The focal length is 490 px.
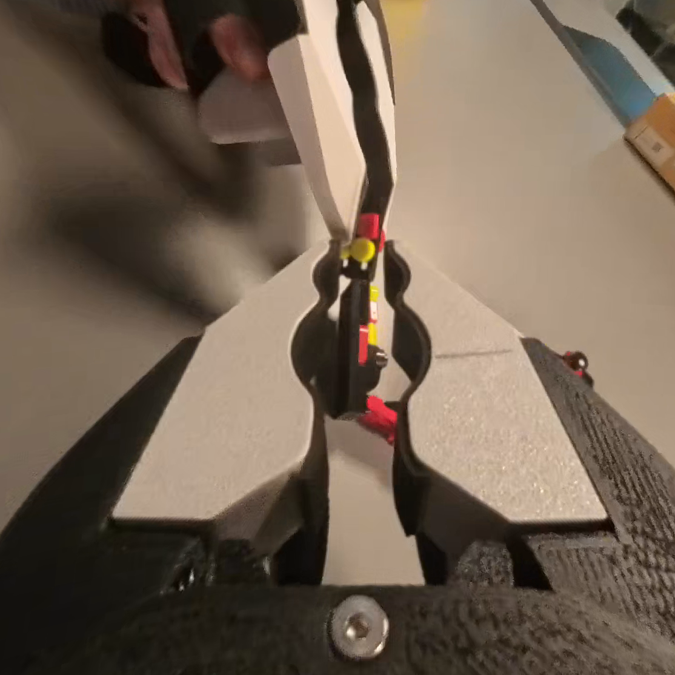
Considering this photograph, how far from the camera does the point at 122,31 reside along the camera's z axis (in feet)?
0.68

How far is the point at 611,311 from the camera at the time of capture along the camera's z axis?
26.7 cm

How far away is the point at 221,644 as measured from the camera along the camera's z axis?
5.3 centimetres

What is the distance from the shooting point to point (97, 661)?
5.3cm

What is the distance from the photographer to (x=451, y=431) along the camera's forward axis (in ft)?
0.25

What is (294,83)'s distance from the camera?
5.59 inches

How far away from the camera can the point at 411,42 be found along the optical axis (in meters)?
0.34

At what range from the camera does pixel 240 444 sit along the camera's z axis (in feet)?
0.25
